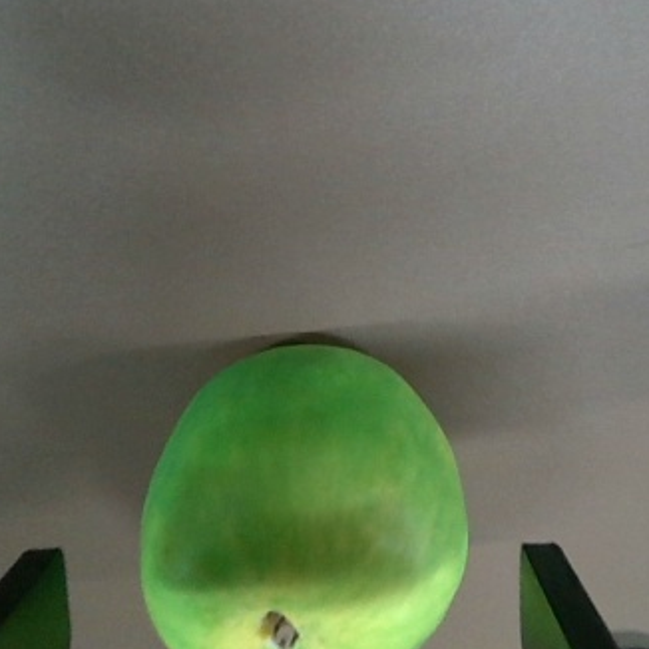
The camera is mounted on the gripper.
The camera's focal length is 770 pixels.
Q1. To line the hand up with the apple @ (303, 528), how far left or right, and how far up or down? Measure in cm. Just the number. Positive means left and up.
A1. (-0.2, 0.8)

